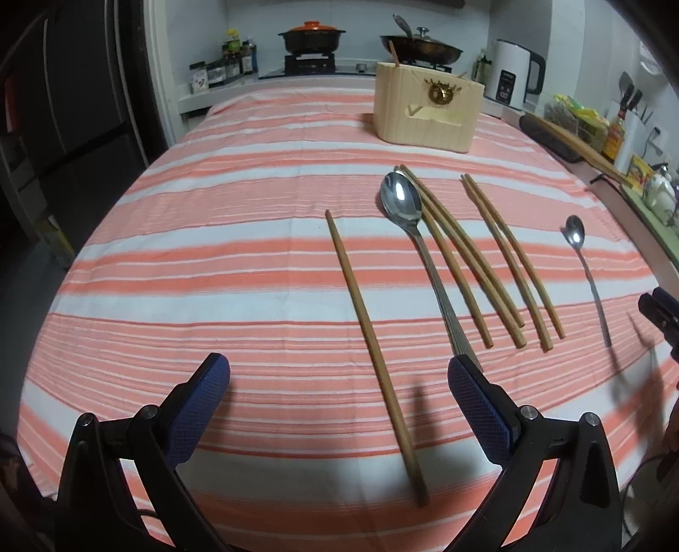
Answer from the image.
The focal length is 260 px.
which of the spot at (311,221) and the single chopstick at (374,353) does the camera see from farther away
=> The spot at (311,221).
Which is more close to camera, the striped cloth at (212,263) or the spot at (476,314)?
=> The spot at (476,314).
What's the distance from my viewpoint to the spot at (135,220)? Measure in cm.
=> Around 24.2 centimetres.
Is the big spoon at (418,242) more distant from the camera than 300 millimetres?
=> Nope.
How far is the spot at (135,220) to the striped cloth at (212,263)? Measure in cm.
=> Around 16.3 centimetres.
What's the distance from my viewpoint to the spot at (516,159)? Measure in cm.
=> Around 36.9 centimetres.
